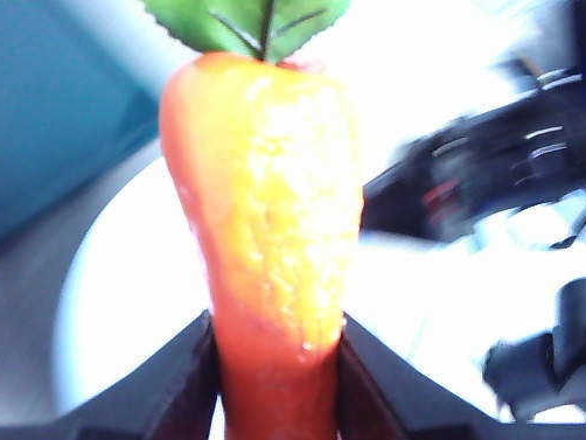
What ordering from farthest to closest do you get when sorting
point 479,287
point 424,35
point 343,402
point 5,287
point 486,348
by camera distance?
point 424,35, point 479,287, point 486,348, point 5,287, point 343,402

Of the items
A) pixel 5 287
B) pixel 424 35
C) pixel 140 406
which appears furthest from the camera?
pixel 424 35

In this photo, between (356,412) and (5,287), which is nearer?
(356,412)

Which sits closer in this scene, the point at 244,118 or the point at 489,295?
the point at 244,118

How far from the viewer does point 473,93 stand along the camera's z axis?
736 mm

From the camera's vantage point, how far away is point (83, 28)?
1.313ft

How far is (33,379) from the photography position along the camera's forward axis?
279 mm

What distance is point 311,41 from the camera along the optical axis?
0.096 m

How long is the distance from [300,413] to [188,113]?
63 millimetres

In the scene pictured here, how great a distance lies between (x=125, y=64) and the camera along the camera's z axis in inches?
16.10

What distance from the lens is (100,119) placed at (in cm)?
37.3

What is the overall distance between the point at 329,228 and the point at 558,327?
1.219ft

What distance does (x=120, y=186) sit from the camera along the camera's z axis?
1.177 ft

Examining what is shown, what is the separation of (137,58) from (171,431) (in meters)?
0.385

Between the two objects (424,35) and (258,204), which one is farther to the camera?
(424,35)

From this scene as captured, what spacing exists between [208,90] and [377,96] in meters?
0.536

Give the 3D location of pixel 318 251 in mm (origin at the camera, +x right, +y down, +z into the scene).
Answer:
(5, 6, 96)

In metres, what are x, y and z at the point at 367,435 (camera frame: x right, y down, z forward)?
(0.013, 0.038, 0.094)

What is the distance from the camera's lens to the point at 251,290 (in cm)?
9.6

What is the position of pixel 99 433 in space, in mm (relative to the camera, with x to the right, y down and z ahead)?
(-27, 30, 73)

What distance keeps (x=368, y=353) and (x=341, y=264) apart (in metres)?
0.019

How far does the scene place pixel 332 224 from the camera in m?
0.097

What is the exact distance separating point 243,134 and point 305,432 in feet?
0.205
